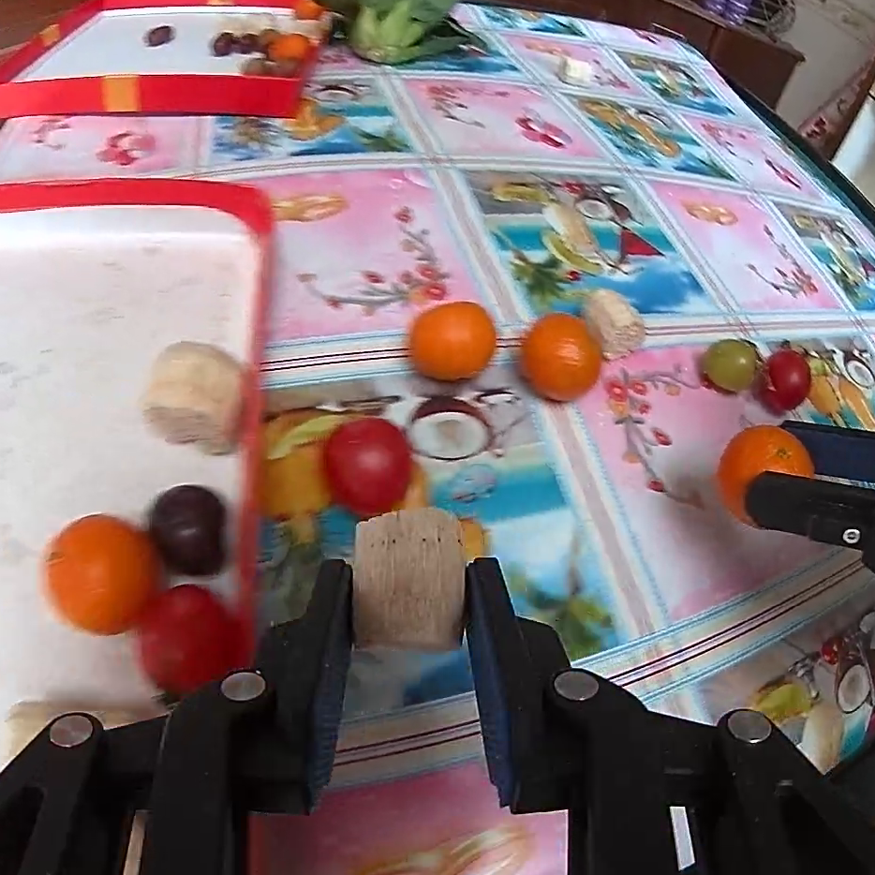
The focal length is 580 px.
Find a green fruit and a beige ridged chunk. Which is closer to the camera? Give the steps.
Green fruit: at (729, 363), depth ≈ 24.2 cm
Beige ridged chunk: at (407, 557), depth ≈ 10.9 cm
Depths: 10.9 < 24.2
Closer: beige ridged chunk
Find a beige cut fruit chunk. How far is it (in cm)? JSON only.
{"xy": [610, 317], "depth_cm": 24.0}
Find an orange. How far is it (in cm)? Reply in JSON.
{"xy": [99, 574], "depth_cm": 13.6}
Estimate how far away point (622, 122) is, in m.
0.422
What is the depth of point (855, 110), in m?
0.977
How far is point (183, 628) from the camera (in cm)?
13.8
